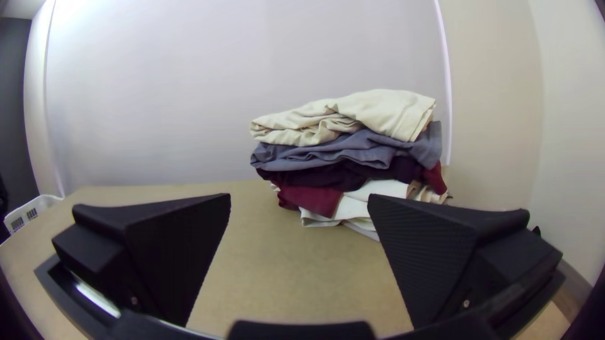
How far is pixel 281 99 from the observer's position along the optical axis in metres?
0.603

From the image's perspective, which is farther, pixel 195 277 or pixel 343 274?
pixel 343 274

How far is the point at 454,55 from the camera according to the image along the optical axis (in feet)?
1.823

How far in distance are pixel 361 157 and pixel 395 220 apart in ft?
0.638

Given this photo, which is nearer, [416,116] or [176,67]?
[416,116]

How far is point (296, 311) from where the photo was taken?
0.174 m

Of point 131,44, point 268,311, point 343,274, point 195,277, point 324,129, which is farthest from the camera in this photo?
point 131,44

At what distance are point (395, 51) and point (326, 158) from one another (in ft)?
1.623

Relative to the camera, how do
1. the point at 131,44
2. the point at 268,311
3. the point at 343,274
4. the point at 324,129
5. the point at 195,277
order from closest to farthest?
the point at 195,277 < the point at 268,311 < the point at 343,274 < the point at 324,129 < the point at 131,44

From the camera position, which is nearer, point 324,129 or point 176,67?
point 324,129

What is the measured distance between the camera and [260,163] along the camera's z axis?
36.3 centimetres

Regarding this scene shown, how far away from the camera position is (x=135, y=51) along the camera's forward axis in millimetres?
522

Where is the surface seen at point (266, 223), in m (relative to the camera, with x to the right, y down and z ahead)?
(-0.064, 0.137, 0.355)

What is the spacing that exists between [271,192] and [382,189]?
0.282 meters

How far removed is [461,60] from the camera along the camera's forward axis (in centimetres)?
52.6

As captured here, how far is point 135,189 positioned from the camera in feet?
1.775

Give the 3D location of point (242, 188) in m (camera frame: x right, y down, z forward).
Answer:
(-0.149, 0.110, 0.517)

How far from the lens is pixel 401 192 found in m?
0.245

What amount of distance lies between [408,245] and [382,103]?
0.782 ft

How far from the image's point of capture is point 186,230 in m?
0.064

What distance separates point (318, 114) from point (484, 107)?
534 mm

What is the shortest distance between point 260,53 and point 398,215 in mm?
589

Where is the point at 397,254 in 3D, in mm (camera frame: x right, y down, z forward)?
(39, 45, 75)
